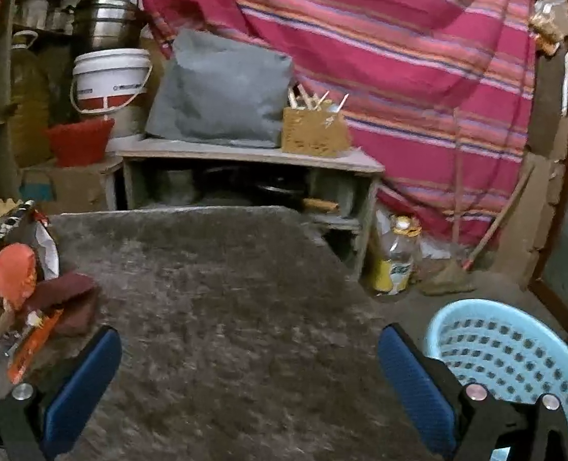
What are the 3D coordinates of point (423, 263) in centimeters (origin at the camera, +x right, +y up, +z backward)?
(67.0, -15.2, -138.3)

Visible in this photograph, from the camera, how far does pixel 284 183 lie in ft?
3.117

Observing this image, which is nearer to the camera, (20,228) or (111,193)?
(20,228)

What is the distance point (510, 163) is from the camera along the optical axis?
1270mm

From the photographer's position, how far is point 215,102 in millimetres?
860

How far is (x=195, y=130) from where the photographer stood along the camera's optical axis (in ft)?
3.061

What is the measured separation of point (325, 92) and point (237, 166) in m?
0.464

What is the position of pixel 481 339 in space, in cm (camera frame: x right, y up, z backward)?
(28.1, -14.8, -35.4)

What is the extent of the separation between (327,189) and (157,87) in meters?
0.741

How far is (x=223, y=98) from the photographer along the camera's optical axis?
33.52 inches

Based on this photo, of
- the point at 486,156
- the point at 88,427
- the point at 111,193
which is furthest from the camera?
the point at 486,156

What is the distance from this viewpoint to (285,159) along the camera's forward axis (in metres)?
0.829

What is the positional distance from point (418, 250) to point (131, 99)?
4.369 feet

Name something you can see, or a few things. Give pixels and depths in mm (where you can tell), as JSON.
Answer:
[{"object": "striped curtain", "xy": [374, 28], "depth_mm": 1021}, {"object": "light blue basket", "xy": [511, 358]}, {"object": "low cabinet", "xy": [247, 186], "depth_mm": 980}]

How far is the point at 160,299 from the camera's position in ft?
1.053

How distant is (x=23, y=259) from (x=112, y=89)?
2.964 feet

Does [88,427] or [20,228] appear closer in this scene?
[88,427]

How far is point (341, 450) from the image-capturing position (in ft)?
0.595
